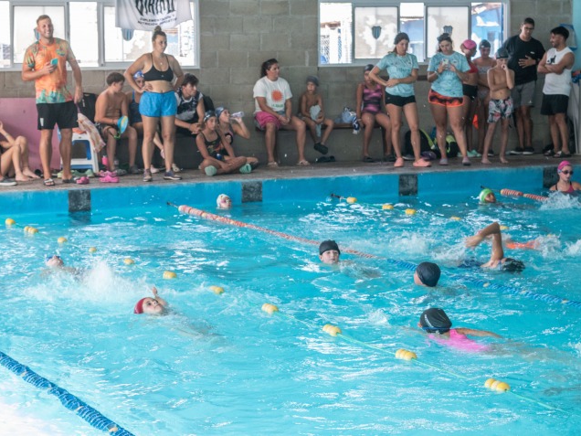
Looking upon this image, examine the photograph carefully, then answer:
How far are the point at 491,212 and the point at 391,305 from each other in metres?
4.33

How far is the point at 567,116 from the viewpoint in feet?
48.3

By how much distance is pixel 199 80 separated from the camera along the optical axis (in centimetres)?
1363

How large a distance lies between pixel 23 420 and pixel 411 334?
247cm

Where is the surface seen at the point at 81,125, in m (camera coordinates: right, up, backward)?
(-2.59, 1.15, -12.14)

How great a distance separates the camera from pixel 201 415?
4961mm

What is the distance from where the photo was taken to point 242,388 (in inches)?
210

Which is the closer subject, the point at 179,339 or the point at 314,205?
the point at 179,339

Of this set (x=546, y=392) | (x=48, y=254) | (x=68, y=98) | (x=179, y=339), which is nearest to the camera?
(x=546, y=392)

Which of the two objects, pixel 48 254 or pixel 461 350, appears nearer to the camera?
pixel 461 350

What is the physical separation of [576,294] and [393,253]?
6.41ft

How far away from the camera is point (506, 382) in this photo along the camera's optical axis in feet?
17.4

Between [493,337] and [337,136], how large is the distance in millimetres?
8501

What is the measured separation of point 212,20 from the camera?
13.6 m

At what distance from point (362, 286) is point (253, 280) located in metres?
0.90

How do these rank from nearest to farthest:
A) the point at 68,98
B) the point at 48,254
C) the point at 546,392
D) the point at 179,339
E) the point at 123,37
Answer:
the point at 546,392
the point at 179,339
the point at 48,254
the point at 68,98
the point at 123,37

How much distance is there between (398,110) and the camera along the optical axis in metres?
12.7

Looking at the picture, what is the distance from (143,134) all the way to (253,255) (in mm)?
3848

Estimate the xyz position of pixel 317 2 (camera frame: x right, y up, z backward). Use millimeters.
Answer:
(388, 3100, -14003)

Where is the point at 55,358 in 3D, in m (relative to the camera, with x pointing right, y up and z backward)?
(-1.41, -0.84, -5.86)

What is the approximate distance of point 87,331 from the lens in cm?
639

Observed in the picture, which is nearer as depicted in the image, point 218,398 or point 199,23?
point 218,398

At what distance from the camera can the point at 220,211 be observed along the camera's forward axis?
36.7 feet
